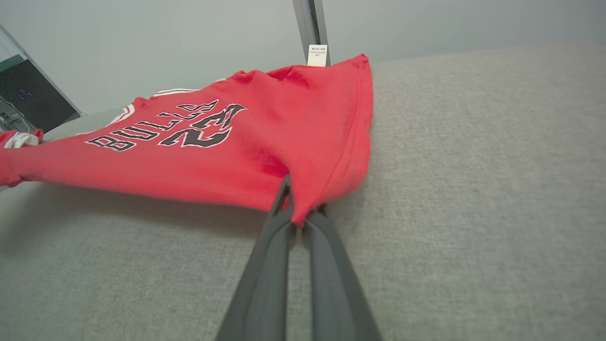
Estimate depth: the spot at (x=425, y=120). Roughly 19.6cm.
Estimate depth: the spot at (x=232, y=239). Roughly 15.4cm.
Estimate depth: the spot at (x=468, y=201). Roughly 13.7cm.
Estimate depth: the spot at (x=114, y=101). Roughly 83.5cm.
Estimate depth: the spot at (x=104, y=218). Roughly 19.8cm.
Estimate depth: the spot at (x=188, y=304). Roughly 13.3cm.
